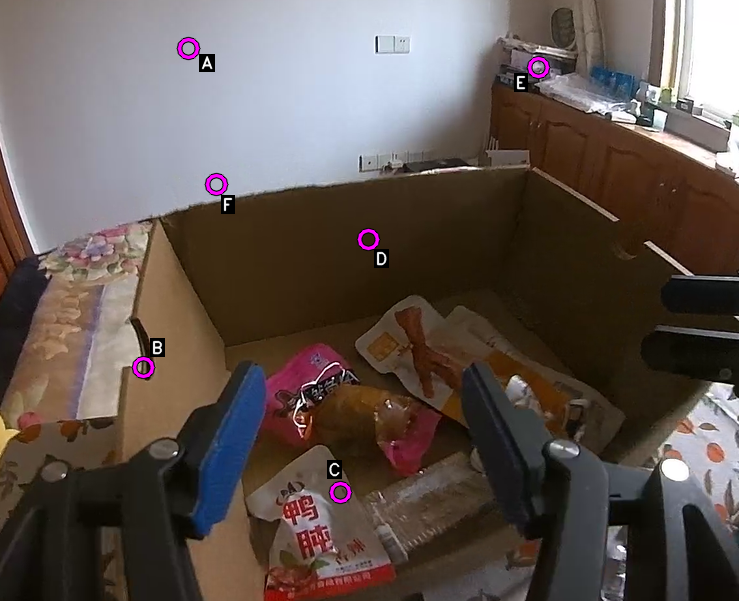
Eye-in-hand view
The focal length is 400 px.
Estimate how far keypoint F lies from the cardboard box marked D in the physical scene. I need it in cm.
~169.6 cm
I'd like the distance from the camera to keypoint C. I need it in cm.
~20.1 cm
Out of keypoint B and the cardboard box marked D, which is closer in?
keypoint B
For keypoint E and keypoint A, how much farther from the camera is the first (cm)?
~26.0 cm
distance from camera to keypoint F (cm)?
~175.0 cm
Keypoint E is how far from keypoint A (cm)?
~162.8 cm
